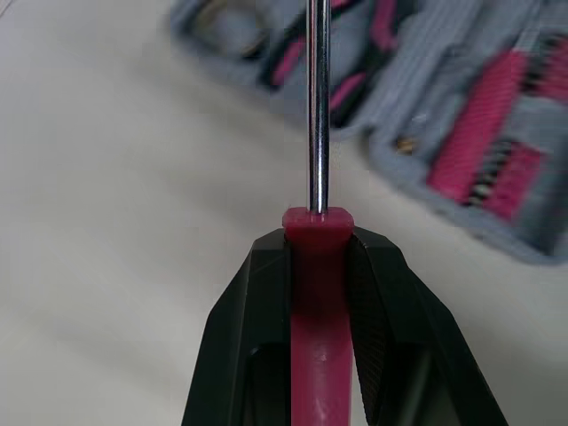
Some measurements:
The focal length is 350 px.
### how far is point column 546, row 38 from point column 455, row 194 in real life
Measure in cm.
11.4 centimeters

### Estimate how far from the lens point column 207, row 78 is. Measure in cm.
19.2 centimeters

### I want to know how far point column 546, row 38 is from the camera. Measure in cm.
20.3 centimeters

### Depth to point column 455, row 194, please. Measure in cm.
18.3 centimeters

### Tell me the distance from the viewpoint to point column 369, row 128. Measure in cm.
19.0 centimeters

